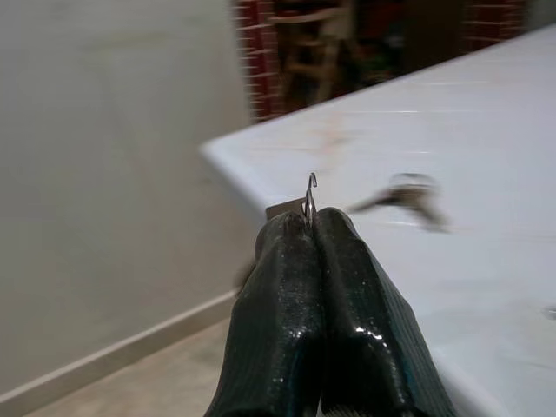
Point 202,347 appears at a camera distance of 101 cm.
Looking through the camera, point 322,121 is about 46 cm away.
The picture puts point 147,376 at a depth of 95 cm.
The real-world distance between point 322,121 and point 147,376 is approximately 86 cm.
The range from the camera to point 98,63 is 77 cm.
